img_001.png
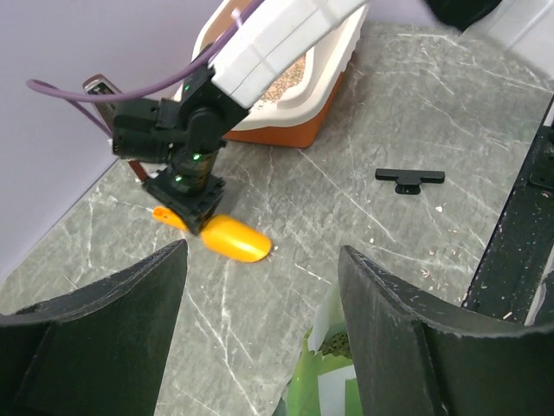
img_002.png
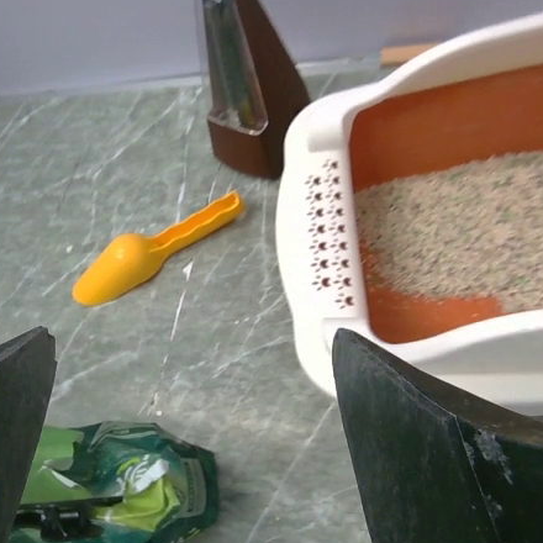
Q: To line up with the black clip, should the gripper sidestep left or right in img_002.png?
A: left
